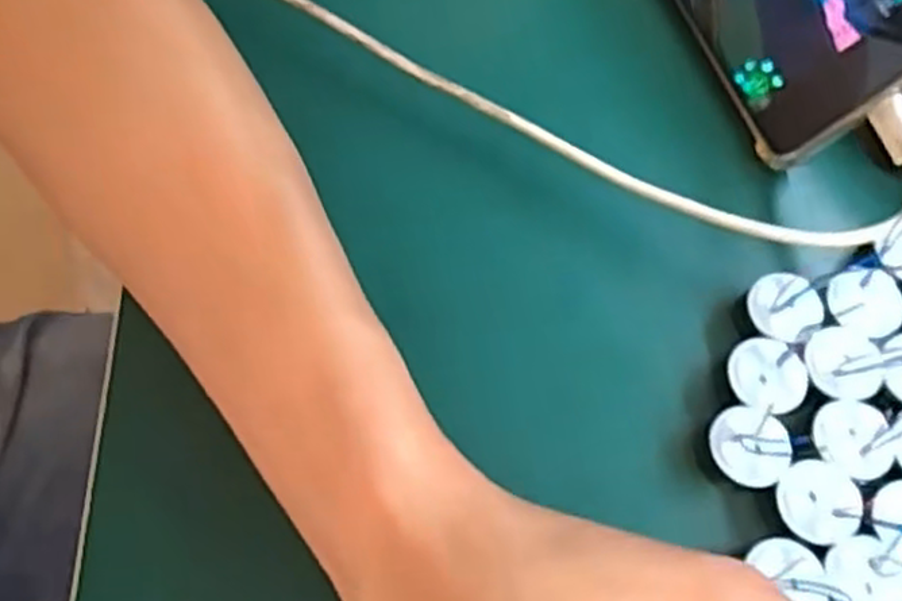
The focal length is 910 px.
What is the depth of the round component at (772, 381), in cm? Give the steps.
Endpoints: (726, 376), (808, 376)
Physical size ≈ 2.4 cm
Apparent size = 808 - 726 = 82 px
Depth = focal length × physical size / apparent size = 910 × 2.4 / 82 = 26.6 cm
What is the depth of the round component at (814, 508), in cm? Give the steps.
Endpoints: (776, 503), (863, 503)
Physical size ≈ 2.4 cm
Apparent size = 863 - 776 = 87 px
Depth = focal length × physical size / apparent size = 910 × 2.4 / 87 = 25.1 cm
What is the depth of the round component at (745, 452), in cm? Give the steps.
Endpoints: (751, 407), (751, 490)
Physical size ≈ 2.4 cm
Apparent size = 490 - 407 = 83 px
Depth = focal length × physical size / apparent size = 910 × 2.4 / 83 = 26.3 cm
